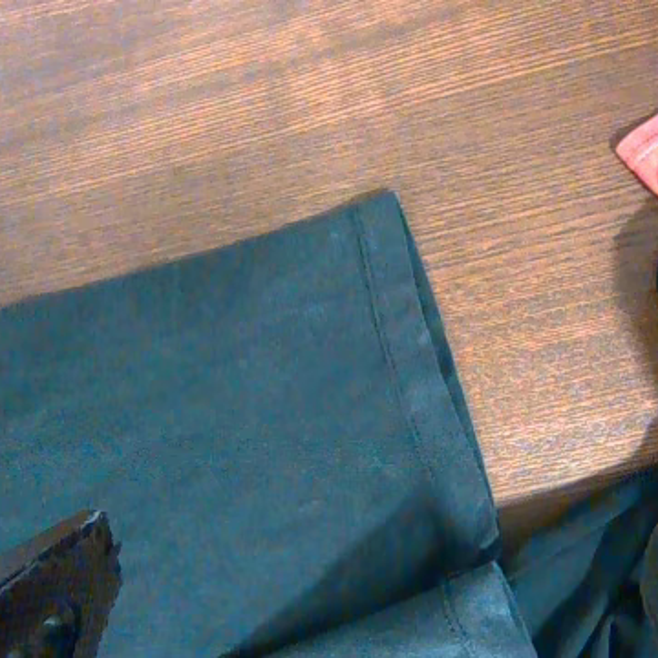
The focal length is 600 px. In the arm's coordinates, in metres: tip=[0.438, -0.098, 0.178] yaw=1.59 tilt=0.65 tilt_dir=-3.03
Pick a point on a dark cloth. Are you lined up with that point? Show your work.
Dark cloth: at (212, 395)
Spot straight below the gripper: (409, 491)
Error right in the image ≈ -0.097 m
Error up in the image ≈ 0.045 m
Image right, in the arm's axes = (cos(yaw), sin(yaw)) = (cos(1.59), sin(1.59)) = (-0.019, 1.000)
Image up, in the arm's axes = (-sin(yaw), cos(yaw)) = (-1.000, -0.019)
Move = error right × image right + error up × image up = -0.097 × (-0.019, 1.000) + 0.045 × (-1.000, -0.019) = (-0.043, -0.098) m
Goal = tip + move = (0.438, -0.098) + (-0.043, -0.098) = (0.395, -0.196) m
Distance to move = √((-0.043)² + (-0.098)²) = 0.107 m
Lined up (within 0.02 m)? 0.107 ≥ 0.02, so no
